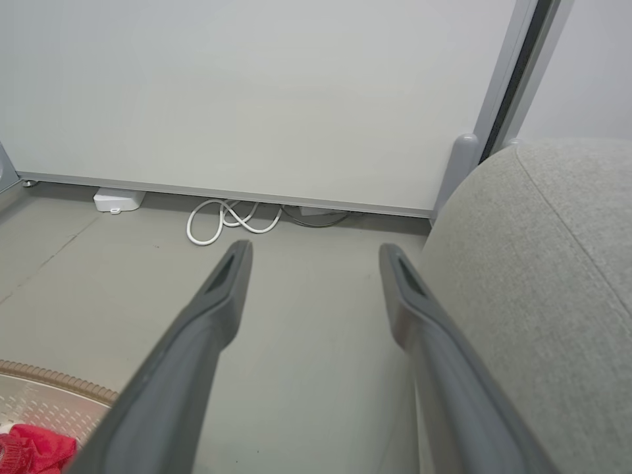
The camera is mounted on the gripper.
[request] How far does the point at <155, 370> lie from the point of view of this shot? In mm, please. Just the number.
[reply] 63
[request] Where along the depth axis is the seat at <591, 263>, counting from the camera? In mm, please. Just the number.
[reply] 163
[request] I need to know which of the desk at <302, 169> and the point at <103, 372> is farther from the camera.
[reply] Not visible.
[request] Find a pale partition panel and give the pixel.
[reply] <228, 85>
